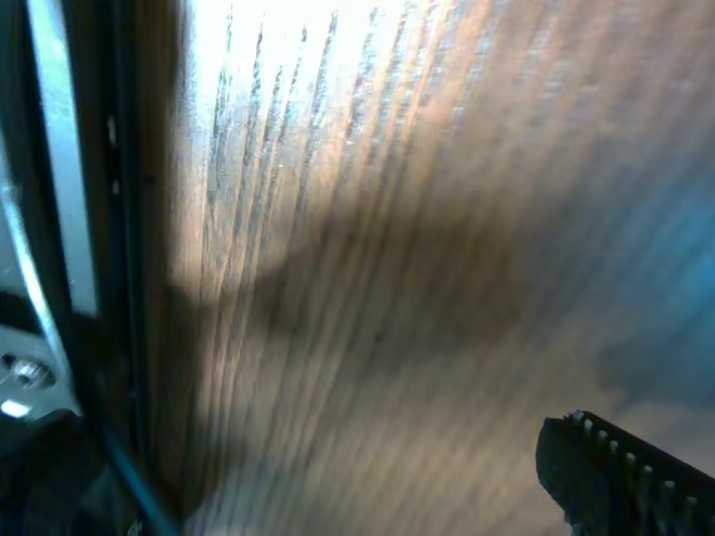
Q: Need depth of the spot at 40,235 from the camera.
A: Approximately 8.5 centimetres.
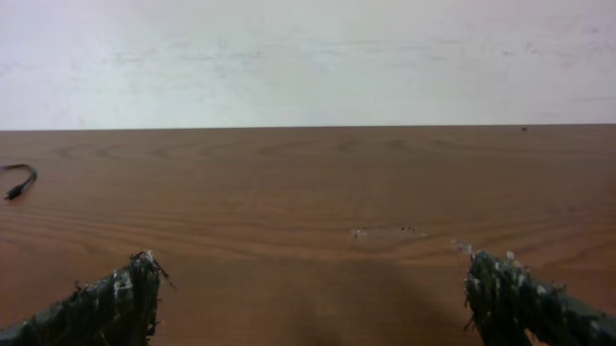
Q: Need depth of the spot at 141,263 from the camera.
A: Approximately 8.8 centimetres.
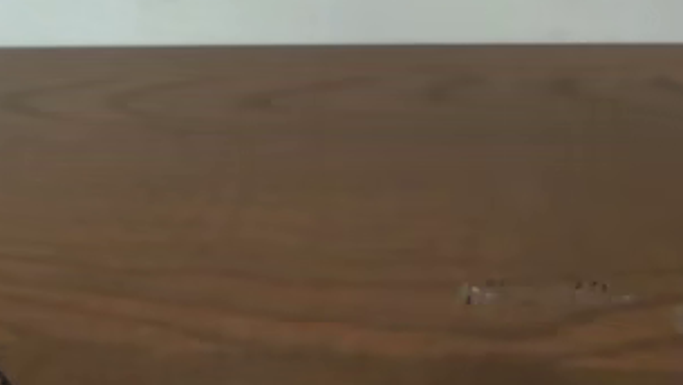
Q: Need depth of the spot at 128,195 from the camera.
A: Approximately 44.4 centimetres.
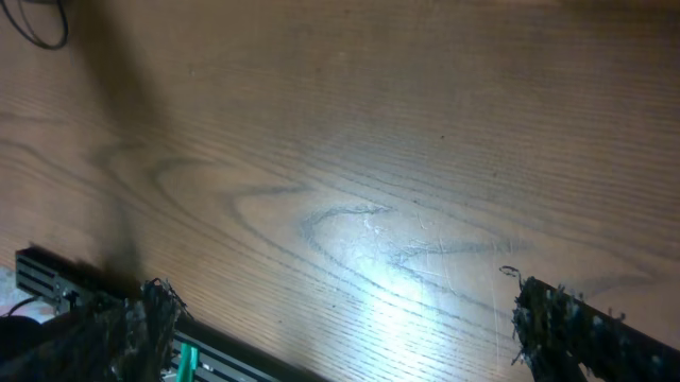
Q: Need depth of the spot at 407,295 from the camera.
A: Approximately 31.8 centimetres.
